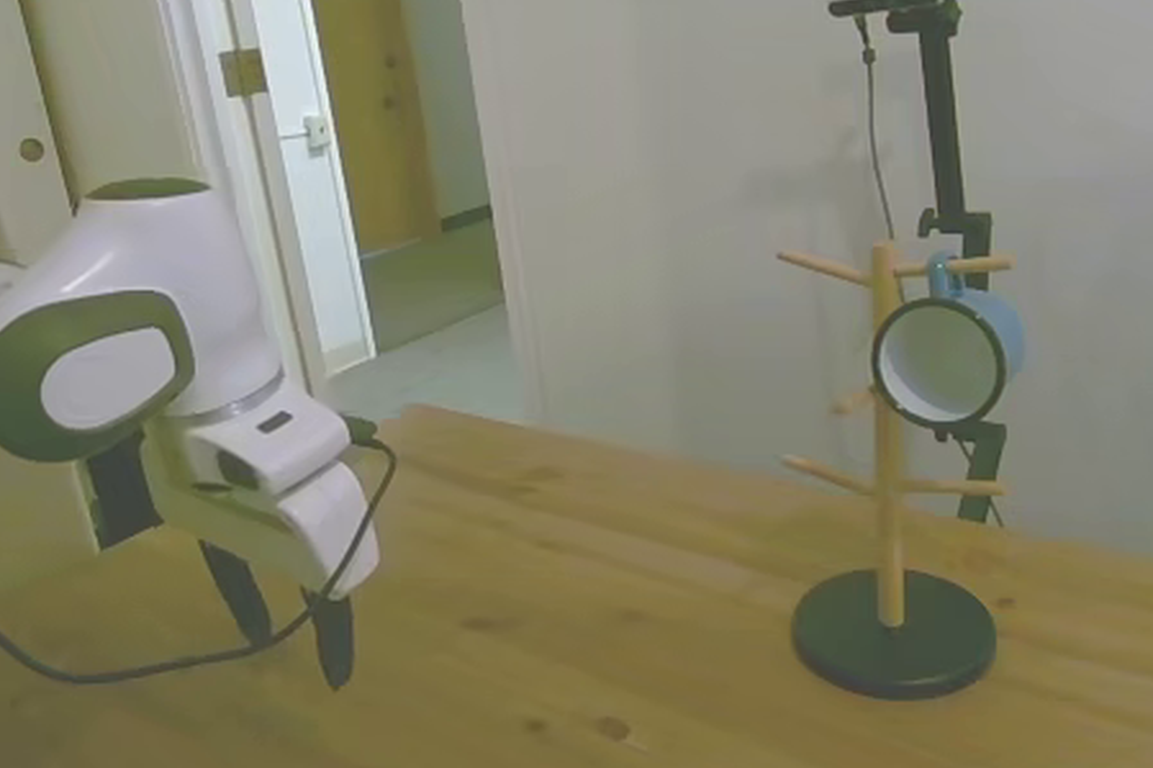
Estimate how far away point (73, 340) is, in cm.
50.5
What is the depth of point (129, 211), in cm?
54.9
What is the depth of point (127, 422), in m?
0.529
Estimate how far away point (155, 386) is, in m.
0.540
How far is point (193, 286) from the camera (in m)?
0.568
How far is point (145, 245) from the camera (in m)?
0.550
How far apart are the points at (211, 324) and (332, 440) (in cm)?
9.8
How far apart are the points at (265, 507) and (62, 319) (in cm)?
17.8
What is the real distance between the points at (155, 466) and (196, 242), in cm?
20.6
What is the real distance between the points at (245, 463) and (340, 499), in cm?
6.0
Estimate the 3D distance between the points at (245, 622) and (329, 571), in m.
0.169
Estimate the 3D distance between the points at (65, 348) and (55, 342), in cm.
0.5
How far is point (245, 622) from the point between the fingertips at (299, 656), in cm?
4.7
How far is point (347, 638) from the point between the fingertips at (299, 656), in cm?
6.2
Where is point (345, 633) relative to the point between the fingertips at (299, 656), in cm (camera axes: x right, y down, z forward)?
4.2, -3.0, -4.0
